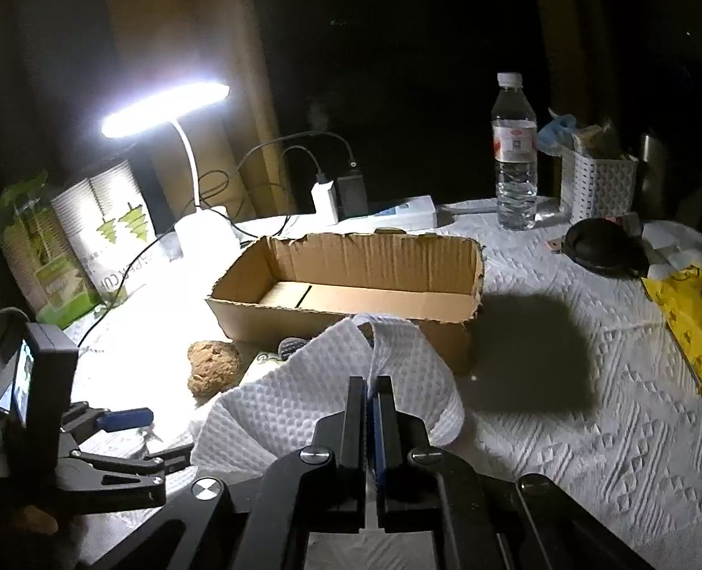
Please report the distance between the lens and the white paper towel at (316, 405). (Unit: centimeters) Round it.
~15 cm
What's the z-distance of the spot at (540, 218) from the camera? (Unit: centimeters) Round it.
~48 cm
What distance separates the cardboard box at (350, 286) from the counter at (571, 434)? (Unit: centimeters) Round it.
~29 cm
